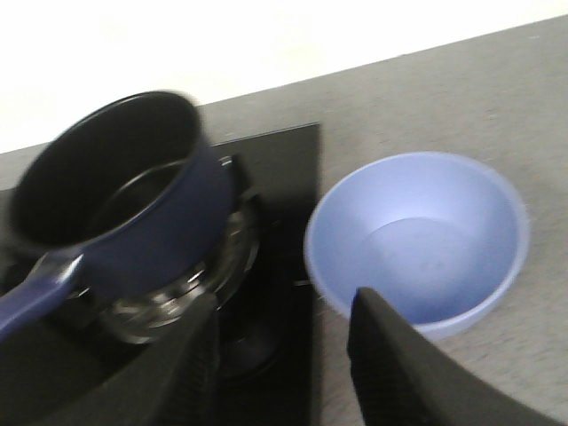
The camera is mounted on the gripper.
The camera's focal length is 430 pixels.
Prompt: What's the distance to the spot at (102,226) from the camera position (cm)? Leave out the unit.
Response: 42.0

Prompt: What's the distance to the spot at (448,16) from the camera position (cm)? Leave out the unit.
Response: 53.5

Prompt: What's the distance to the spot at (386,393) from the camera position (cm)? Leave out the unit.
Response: 8.5

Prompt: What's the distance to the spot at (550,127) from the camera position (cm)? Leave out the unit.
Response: 41.2

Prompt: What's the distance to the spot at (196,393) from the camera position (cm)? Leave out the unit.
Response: 9.0

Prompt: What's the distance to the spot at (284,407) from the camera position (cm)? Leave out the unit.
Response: 32.3

